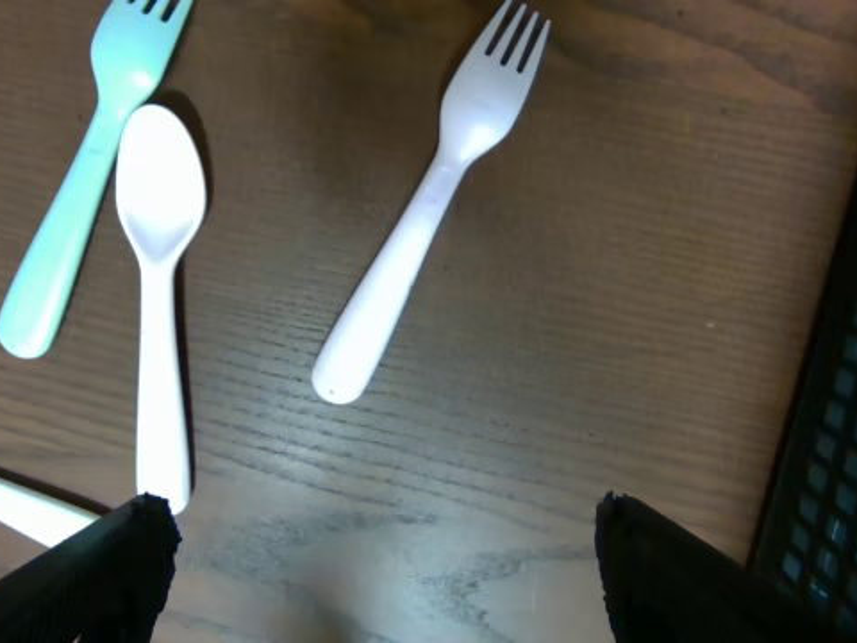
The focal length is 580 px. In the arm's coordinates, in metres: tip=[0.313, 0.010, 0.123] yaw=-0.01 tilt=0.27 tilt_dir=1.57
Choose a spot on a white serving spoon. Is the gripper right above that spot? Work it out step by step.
White serving spoon: pixel (163, 197)
Spot straight below the gripper: (378, 346)
Gap right in the image ≈ -0.078 m
Gap up in the image ≈ 0.055 m
Image right, in the arm's axes = (cos(yaw), sin(yaw)) = (cos(-0.01), sin(-0.01)) = (1.000, -0.010)
Image up, in the arm's axes = (-sin(yaw), cos(yaw)) = (0.010, 1.000)
Move = gap right × image right + gap up × image up = -0.078 × (1.000, -0.010) + 0.055 × (0.010, 1.000) = (-0.077, 0.056) m
Goal = tip + move = (0.313, 0.010) + (-0.077, 0.056) = (0.236, 0.066) m
Length of the move = √((-0.077)² + 0.056²) = 0.095 m
Lined up (within 0.02 m)? 0.095 ≥ 0.02, so no
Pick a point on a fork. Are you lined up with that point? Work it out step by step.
Fork: pixel (491, 81)
Spot straight below the gripper: (378, 346)
Gap right in the image ≈ 0.037 m
Gap up in the image ≈ 0.094 m
Image right, in the arm's axes = (cos(yaw), sin(yaw)) = (cos(-0.01), sin(-0.01)) = (1.000, -0.010)
Image up, in the arm's axes = (-sin(yaw), cos(yaw)) = (0.010, 1.000)
Move = gap right × image right + gap up × image up = 0.037 × (1.000, -0.010) + 0.094 × (0.010, 1.000) = (0.038, 0.094) m
Goal = tip + move = (0.313, 0.010) + (0.038, 0.094) = (0.351, 0.104) m
Length of the move = √(0.038² + 0.094²) = 0.101 m
Lined up (within 0.02 m)? 0.101 ≥ 0.02, so no
